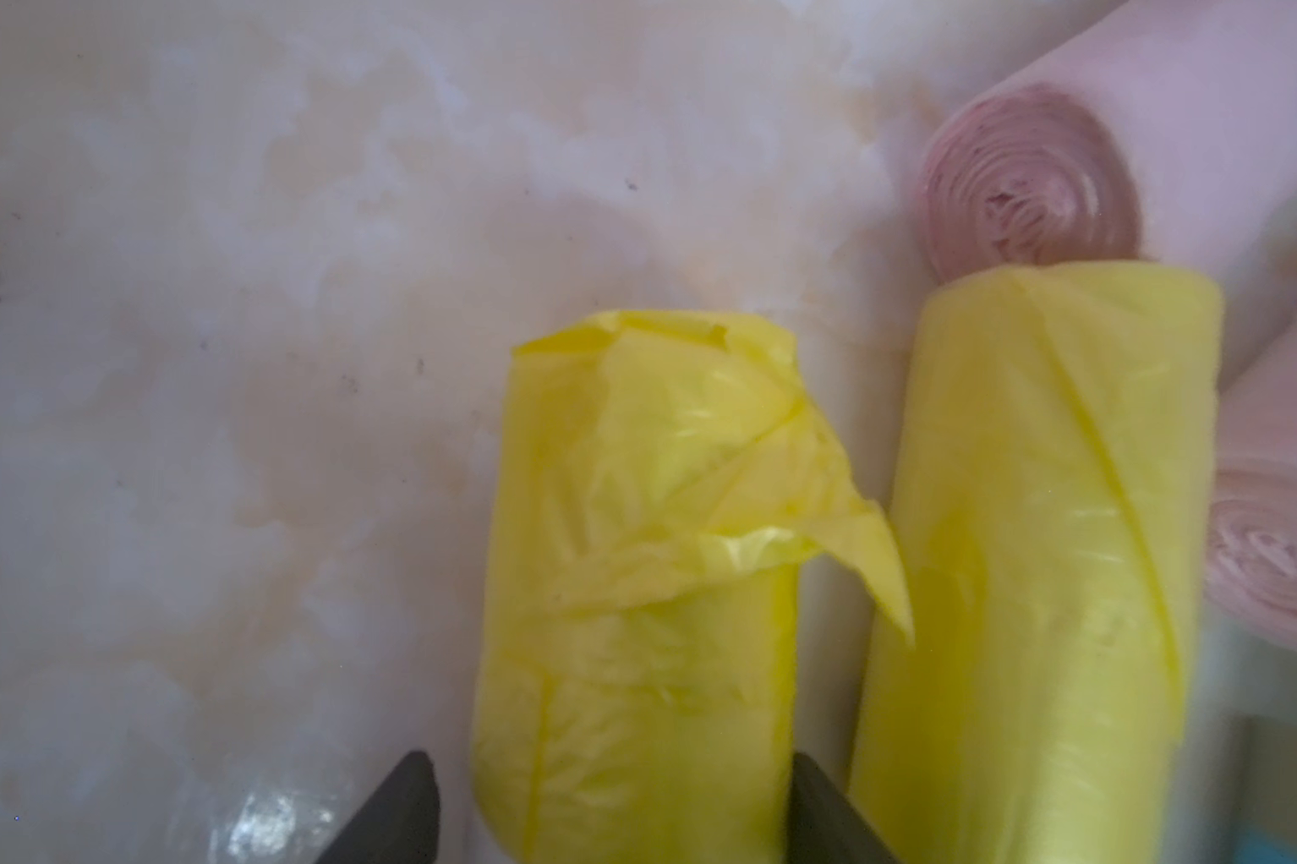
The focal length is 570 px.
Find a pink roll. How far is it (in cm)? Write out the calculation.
Position in the image: (1145, 144)
Opposite edges: (1119, 8), (1259, 229)
Size in pixels = √((1259 − 1119)² + (229 − 8)²) = 262 px
Physical size ≈ 4.4 cm
Distance = focal length × physical size / size in pixels = 570 × 4.4 / 262 = 9.6 cm
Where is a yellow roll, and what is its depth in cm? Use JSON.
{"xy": [1021, 719], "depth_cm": 8.3}
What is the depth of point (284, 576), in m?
0.104
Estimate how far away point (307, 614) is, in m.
0.104
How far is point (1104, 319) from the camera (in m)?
0.087
